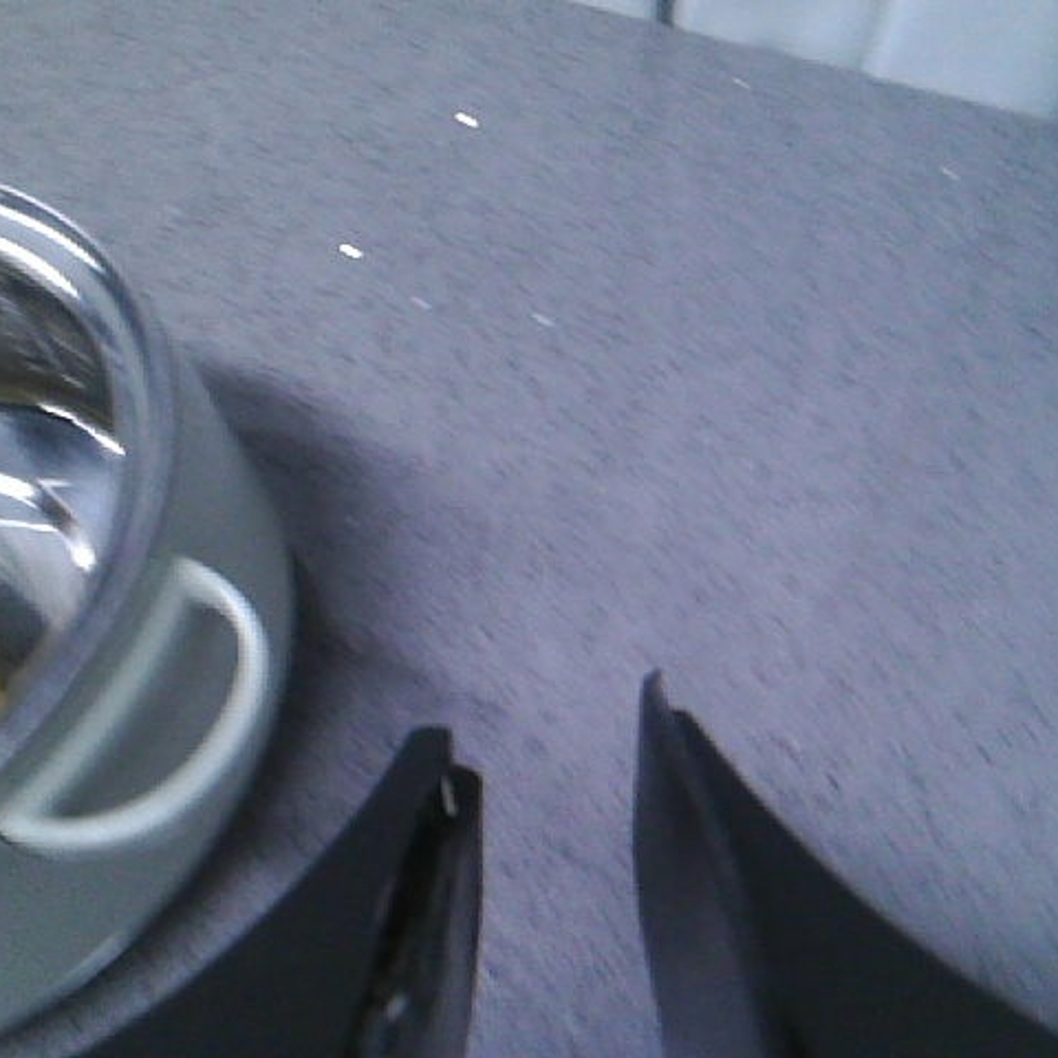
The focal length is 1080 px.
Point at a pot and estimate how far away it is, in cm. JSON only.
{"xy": [5, 384], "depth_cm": 36.9}
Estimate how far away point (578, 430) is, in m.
0.428
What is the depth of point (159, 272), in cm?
48.1
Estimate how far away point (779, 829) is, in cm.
8.8
